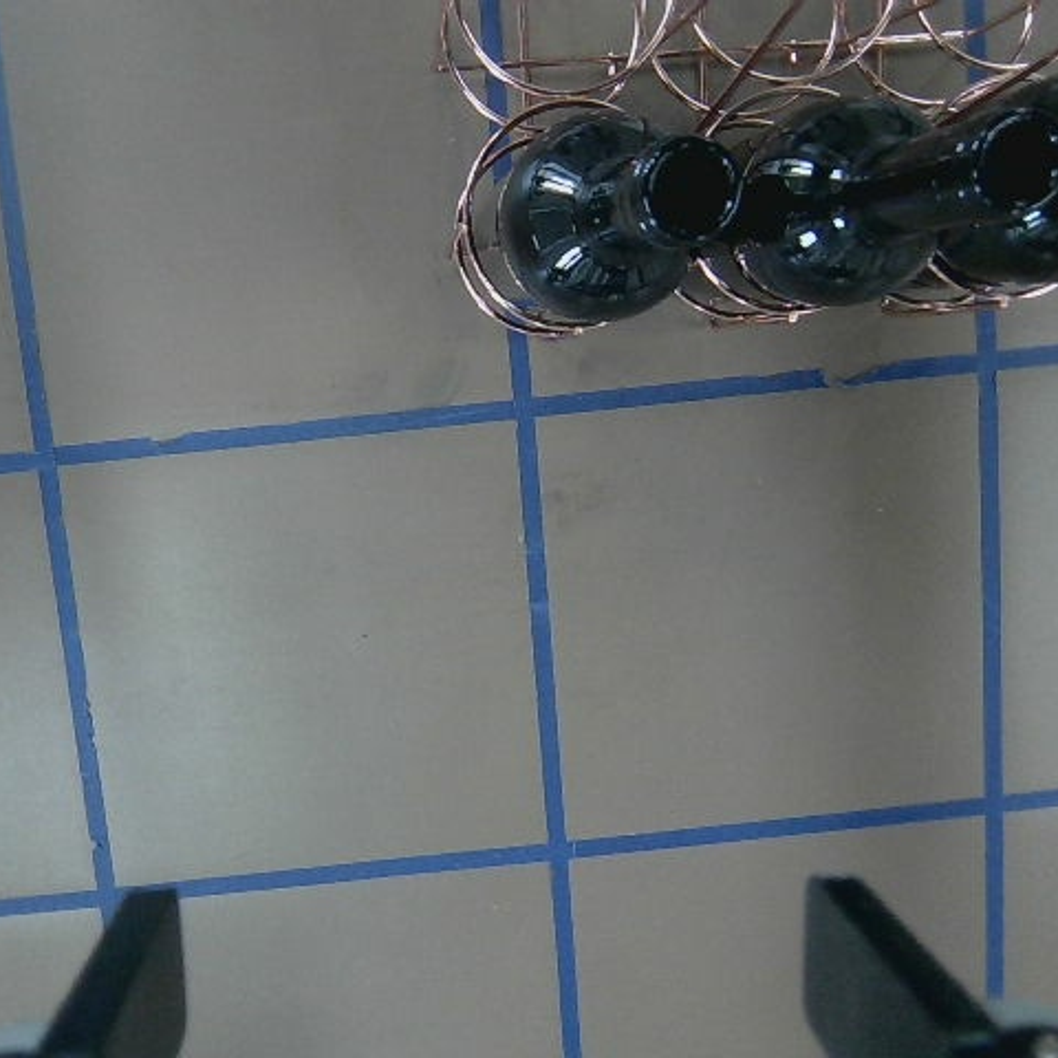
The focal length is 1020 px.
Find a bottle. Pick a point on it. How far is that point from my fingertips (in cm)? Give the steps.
Where the fingertips would meet: at (487, 905), depth ≈ 16.0 cm
Bottle: at (633, 203), depth ≈ 26.5 cm
Forward = object depth − fingertip depth = 26.5 − 16.0 = 10.5 cm
Right of the fingertips ≈ 4.5 cm
Down from the fingertips ≈ -14.3 cm
Straight-line distance = √(forward² + right² + down²) = √(10.5² + 4.5² + (-14.3)²) = 18.3 cm
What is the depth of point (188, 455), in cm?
51.8
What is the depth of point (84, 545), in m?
0.524
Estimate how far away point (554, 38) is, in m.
0.492
